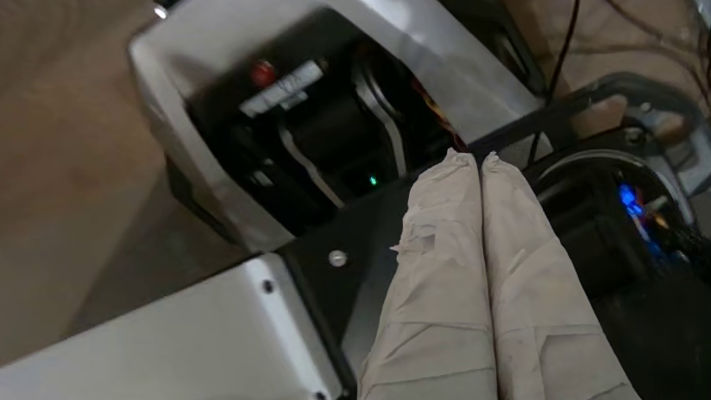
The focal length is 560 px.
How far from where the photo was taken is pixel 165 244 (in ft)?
3.623

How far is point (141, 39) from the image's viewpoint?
717 mm

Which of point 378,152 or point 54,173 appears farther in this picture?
point 54,173

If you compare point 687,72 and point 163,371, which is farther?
point 687,72

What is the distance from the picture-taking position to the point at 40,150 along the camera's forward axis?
1.184 meters

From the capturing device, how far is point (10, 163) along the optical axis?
1.213 meters

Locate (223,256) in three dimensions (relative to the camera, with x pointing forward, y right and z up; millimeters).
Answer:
(1175, -261, -114)

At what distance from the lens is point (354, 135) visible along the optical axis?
0.806m

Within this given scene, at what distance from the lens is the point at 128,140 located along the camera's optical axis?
1.143 meters

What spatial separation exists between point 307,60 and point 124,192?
68.2cm

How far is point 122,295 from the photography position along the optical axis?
0.987 metres

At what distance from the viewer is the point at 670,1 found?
32.96 inches

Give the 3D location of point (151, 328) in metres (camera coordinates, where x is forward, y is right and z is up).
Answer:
(0.368, -0.126, -0.081)

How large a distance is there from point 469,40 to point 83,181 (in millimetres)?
892

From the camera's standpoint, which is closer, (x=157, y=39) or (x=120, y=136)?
(x=157, y=39)

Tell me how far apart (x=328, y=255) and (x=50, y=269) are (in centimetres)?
87.5

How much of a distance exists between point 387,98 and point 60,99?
66.3 cm

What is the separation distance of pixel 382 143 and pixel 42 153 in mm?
749

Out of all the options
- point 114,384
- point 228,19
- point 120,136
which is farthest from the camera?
point 120,136

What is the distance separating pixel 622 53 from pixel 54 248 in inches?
44.84

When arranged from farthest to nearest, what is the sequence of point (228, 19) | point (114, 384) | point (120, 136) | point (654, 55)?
point (120, 136) > point (654, 55) > point (228, 19) > point (114, 384)

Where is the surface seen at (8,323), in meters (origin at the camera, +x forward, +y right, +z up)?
(1.025, -0.581, -0.210)

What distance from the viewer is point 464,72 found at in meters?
0.698
